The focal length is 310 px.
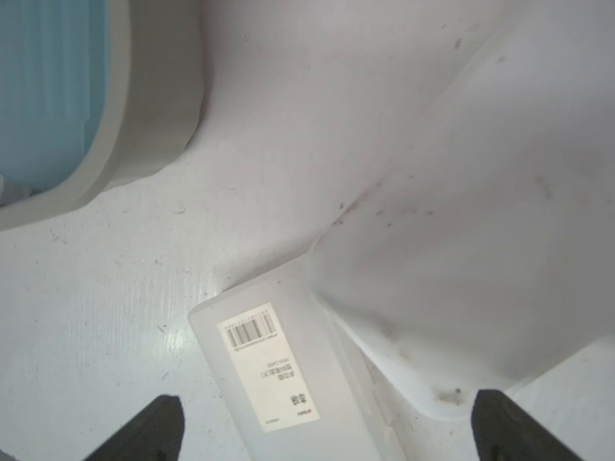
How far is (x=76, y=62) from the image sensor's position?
0.15m

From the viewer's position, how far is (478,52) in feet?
0.40

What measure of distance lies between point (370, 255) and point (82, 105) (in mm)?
162

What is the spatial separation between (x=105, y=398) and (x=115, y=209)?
132 mm

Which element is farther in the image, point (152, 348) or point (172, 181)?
point (152, 348)

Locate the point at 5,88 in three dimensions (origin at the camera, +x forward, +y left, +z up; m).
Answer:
(0.161, 0.167, 0.073)

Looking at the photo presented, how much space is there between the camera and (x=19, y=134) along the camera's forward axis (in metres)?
0.17

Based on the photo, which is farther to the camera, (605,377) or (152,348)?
(152,348)

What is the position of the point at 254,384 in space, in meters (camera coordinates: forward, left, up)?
(0.151, 0.027, -0.071)

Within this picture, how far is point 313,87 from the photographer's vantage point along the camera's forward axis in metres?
0.14

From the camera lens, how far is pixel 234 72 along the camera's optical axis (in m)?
0.15

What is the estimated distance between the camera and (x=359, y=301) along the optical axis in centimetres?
12.2

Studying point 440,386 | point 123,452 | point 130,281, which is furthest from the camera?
point 130,281

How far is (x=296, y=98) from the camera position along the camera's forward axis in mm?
145

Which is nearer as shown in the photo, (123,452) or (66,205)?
(123,452)

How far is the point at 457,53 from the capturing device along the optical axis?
0.408 feet

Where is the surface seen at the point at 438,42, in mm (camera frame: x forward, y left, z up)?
(126, -53, 72)

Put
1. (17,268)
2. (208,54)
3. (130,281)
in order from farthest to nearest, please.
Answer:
1. (17,268)
2. (130,281)
3. (208,54)

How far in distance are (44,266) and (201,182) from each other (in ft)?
0.49

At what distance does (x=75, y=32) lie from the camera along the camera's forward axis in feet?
0.49

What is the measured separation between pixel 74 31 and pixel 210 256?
12.7 cm

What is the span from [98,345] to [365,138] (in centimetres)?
22.0
